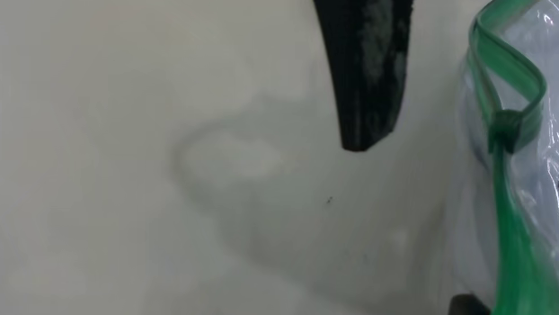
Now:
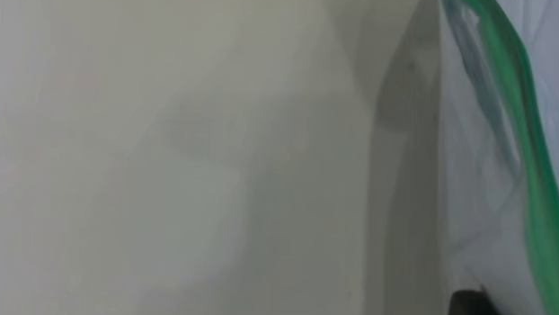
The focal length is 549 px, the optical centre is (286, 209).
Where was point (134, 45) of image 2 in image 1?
[33, 269]
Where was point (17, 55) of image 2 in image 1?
out of view
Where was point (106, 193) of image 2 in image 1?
out of view
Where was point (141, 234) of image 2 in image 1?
out of view
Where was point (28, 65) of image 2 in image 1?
out of view
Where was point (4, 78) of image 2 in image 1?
out of view
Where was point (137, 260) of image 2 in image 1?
out of view
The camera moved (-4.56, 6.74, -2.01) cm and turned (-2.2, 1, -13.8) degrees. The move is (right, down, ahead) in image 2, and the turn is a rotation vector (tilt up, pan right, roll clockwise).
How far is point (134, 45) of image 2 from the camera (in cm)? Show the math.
In image 1: (33, 269)
Lens distortion: small
With the camera's turn undone = (33, 269) rotated by (2.2, -1, 13.8) degrees = (17, 185)
Disparity in y = 185 − 45 = 140 px
Pixels from centre = 185 − 209 = -24 px
Depth = (focal length × move down − pixels from centre × move ahead) ÷ disparity = (549 × 6.74 − (-24) × (-2.01)) ÷ 140 = (3700.26 − 48.24) ÷ 140 = 3652.02 ÷ 140 = 26.1 cm
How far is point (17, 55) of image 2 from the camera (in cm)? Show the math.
In image 1: out of view, so can't triangulate
Depth ≈ 25.8 cm
